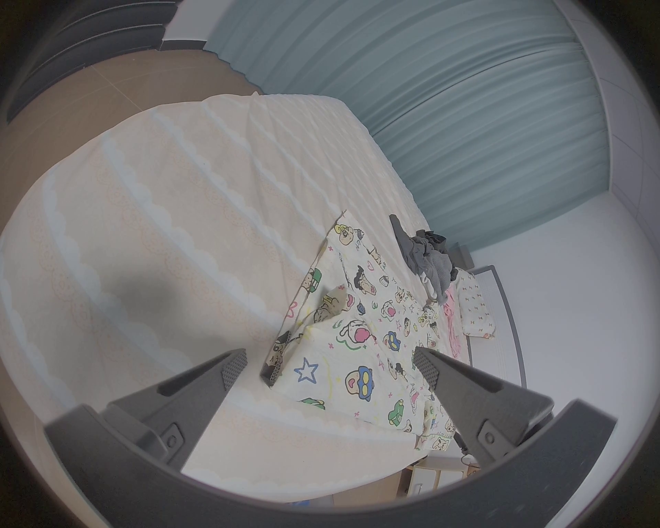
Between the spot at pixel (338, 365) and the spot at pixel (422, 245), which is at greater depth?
The spot at pixel (422, 245) is further.
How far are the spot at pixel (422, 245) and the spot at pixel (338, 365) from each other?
Looks like 56.2 cm.
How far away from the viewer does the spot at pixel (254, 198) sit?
Roughly 19.8 cm.
